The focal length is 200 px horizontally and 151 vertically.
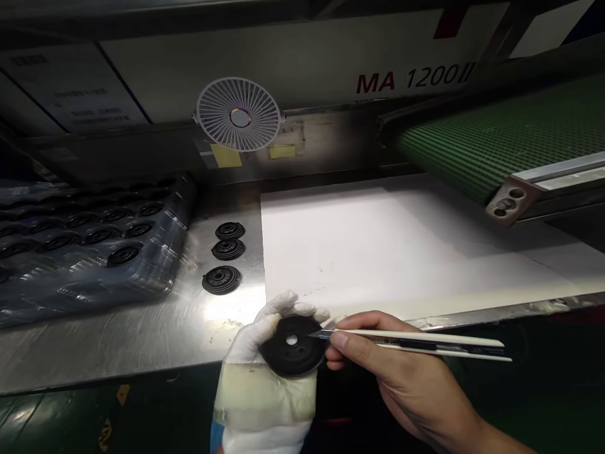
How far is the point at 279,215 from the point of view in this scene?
48.4 cm

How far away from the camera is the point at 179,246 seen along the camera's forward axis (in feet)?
1.322

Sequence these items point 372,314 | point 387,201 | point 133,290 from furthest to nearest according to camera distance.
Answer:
point 387,201 → point 133,290 → point 372,314

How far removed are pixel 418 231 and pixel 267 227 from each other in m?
0.322

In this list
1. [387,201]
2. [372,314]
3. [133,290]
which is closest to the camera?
[372,314]

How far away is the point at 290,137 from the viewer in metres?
0.528

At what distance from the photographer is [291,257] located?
375mm

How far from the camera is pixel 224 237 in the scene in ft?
1.378

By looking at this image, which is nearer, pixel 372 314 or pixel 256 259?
pixel 372 314

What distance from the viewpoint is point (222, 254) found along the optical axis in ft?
1.247

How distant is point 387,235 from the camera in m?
0.414

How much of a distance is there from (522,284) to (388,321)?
0.922 ft

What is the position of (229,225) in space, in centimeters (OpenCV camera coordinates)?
(-16.4, -0.3, 43.4)

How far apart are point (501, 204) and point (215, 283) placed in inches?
16.41

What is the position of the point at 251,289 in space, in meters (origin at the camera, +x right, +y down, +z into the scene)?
(-0.087, 0.139, 0.330)

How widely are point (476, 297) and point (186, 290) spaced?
46.1 cm

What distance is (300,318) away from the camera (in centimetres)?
21.8

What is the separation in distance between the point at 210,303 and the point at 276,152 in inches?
19.96

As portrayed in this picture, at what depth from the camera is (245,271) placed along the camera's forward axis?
35.9 cm

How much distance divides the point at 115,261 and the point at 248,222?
256mm

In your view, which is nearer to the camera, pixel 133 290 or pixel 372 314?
pixel 372 314

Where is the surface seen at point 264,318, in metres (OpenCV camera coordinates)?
(-0.037, 0.117, 0.191)
